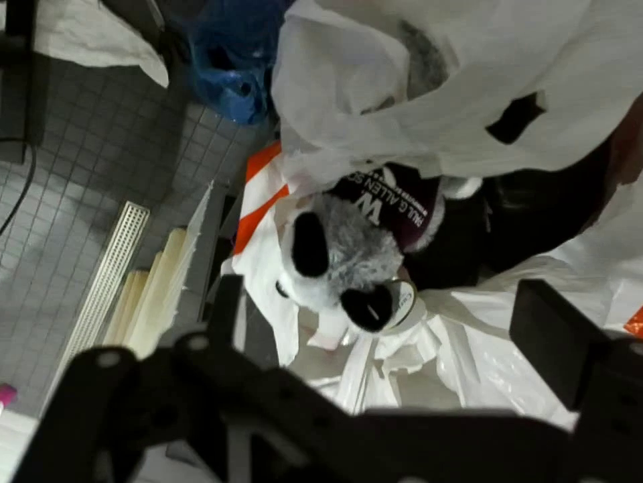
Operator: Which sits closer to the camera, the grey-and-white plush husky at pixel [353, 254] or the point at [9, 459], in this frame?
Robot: The grey-and-white plush husky at pixel [353, 254].
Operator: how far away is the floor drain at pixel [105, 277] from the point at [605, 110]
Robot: 1.47m.
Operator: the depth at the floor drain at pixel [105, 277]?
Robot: 1.43m.
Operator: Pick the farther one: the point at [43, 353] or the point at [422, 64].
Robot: The point at [43, 353].
